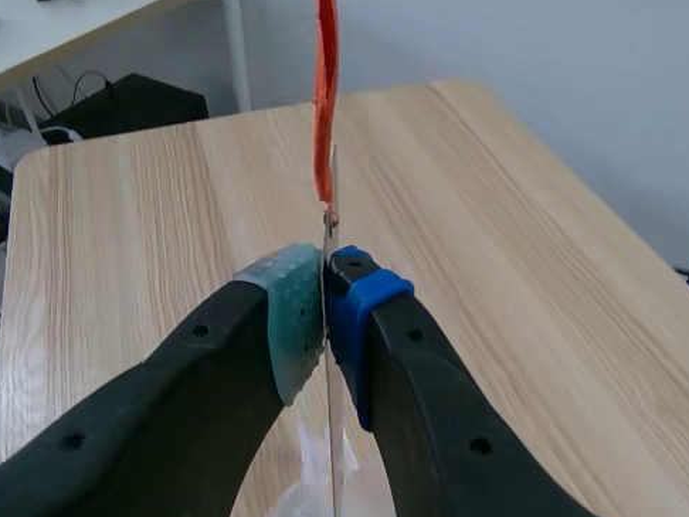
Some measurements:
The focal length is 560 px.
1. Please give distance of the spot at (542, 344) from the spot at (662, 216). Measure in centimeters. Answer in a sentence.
The straight-line distance between the spot at (542, 344) and the spot at (662, 216) is 67.6 cm.
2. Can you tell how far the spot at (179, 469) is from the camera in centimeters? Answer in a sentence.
From the lens, the spot at (179, 469) is about 7.8 cm away.
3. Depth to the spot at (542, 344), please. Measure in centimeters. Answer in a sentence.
Seen from the camera, the spot at (542, 344) lies at a depth of 46.4 cm.
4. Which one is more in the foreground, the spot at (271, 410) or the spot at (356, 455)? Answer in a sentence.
Between the spot at (271, 410) and the spot at (356, 455), the lens is nearest to the spot at (271, 410).
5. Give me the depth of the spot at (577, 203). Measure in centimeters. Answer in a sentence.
Measured from the camera, the spot at (577, 203) is 59.3 cm away.
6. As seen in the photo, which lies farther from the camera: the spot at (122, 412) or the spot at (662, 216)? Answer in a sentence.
For the spot at (122, 412) versus the spot at (662, 216), the deeper object is the spot at (662, 216).
